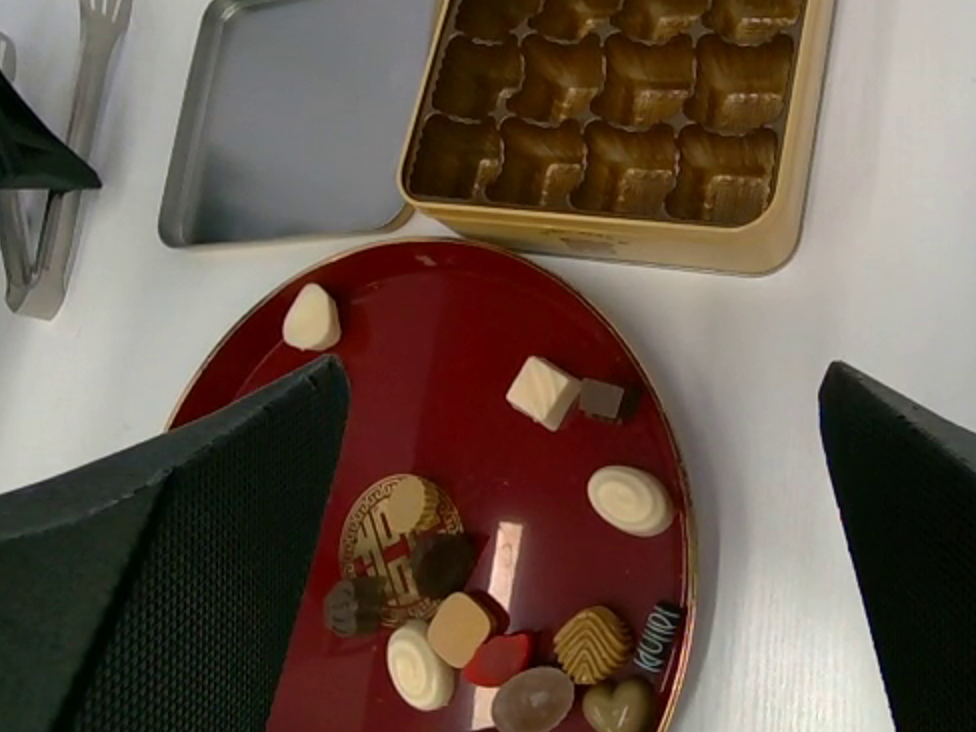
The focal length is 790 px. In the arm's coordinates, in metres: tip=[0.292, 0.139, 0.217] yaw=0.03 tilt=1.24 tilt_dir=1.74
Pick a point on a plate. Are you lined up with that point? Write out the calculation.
Plate: at (421, 351)
Where the gripper would land, going straight down: (768, 483)
Error right in the image ≈ -0.171 m
Error up in the image ≈ 0.070 m
Image right, in the arm's axes = (cos(yaw), sin(yaw)) = (cos(0.03), sin(0.03)) = (1.000, 0.030)
Image up, in the arm's axes = (-sin(yaw), cos(yaw)) = (-0.030, 1.000)
Move = error right × image right + error up × image up = -0.171 × (1.000, 0.030) + 0.070 × (-0.030, 1.000) = (-0.173, 0.065) m
Target = tip + move = (0.292, 0.139) + (-0.173, 0.065) = (0.119, 0.204) m
Length of the move = √((-0.173)² + 0.065²) = 0.185 m
Lined up (within 0.02 m)? 0.185 ≥ 0.02, so no
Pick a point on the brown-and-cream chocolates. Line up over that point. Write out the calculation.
Brown-and-cream chocolates: at (627, 503)
Where the gripper would land, going straight down: (768, 483)
Error right in the image ≈ -0.057 m
Error up in the image ≈ -0.008 m
Image right, in the arm's axes = (cos(yaw), sin(yaw)) = (cos(0.03), sin(0.03)) = (1.000, 0.030)
Image up, in the arm's axes = (-sin(yaw), cos(yaw)) = (-0.030, 1.000)
Move = error right × image right + error up × image up = -0.057 × (1.000, 0.030) + (-0.008) × (-0.030, 1.000) = (-0.057, -0.010) m
Target = tip + move = (0.292, 0.139) + (-0.057, -0.010) = (0.235, 0.129) m
Length of the move = √((-0.057)² + (-0.010)²) = 0.058 m
Already lined up (within 0.02 m)? 0.058 ≥ 0.02, so no
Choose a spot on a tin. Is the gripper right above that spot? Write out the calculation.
Tin: at (611, 237)
Where the gripper would land, going straight down: (768, 483)
Error right in the image ≈ -0.053 m
Error up in the image ≈ 0.101 m
Image right, in the arm's axes = (cos(yaw), sin(yaw)) = (cos(0.03), sin(0.03)) = (1.000, 0.030)
Image up, in the arm's axes = (-sin(yaw), cos(yaw)) = (-0.030, 1.000)
Move = error right × image right + error up × image up = -0.053 × (1.000, 0.030) + 0.101 × (-0.030, 1.000) = (-0.056, 0.099) m
Target = tip + move = (0.292, 0.139) + (-0.056, 0.099) = (0.236, 0.238) m
Length of the move = √((-0.056)² + 0.099²) = 0.114 m
Lined up (within 0.02 m)? 0.114 ≥ 0.02, so no
